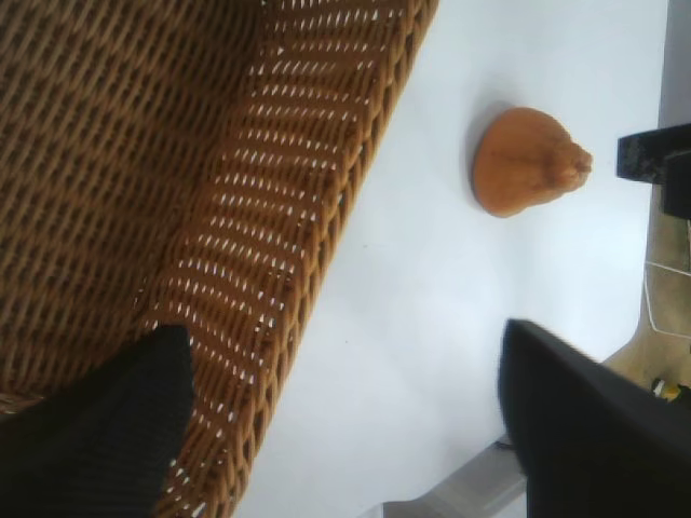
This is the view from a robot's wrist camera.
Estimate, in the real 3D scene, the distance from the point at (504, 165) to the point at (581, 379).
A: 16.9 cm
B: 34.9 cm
B: 34.9 cm
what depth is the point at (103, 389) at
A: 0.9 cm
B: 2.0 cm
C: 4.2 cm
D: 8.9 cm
D: 8.9 cm
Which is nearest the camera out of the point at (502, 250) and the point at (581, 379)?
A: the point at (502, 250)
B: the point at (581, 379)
B: the point at (581, 379)
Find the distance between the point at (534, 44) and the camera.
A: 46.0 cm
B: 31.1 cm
A: 46.0 cm
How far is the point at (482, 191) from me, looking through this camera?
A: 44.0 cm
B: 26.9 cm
A: 44.0 cm
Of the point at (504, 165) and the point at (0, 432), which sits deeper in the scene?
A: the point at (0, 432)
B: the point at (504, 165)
B: the point at (504, 165)
